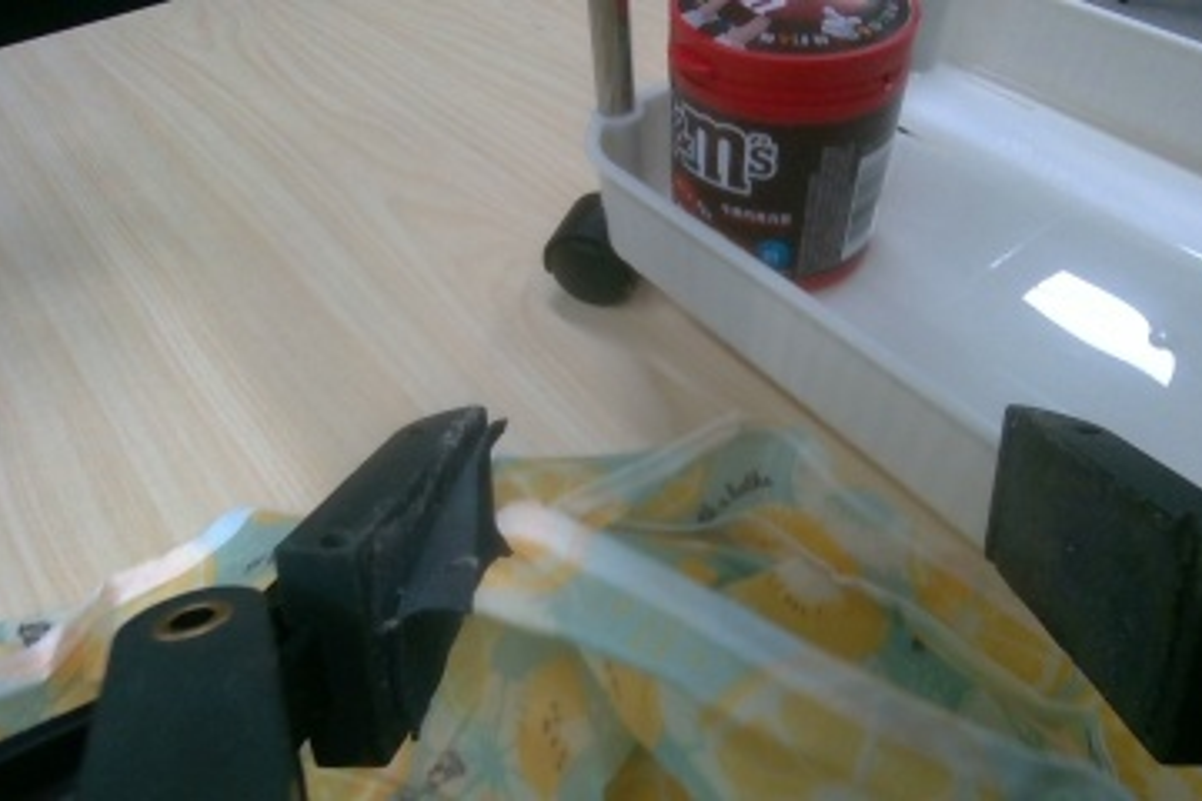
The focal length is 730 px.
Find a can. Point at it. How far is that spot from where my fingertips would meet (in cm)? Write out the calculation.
Where the fingertips would meet: pixel (733, 442), depth ≈ 11.2 cm
Can: pixel (789, 68), depth ≈ 17.2 cm
Forward = object depth - fingertip depth = 17.2 - 11.2 = 6.0 cm
Right of the fingertips ≈ 1.8 cm
Down from the fingertips ≈ -8.5 cm
Distance = sqrt(forward^2 + right^2 + down^2) = sqrt(6.0^2 + 1.8^2 + (-8.5)^2) = 10.6 cm
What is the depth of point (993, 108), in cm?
30.6
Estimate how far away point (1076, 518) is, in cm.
8.2
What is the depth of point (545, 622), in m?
0.118
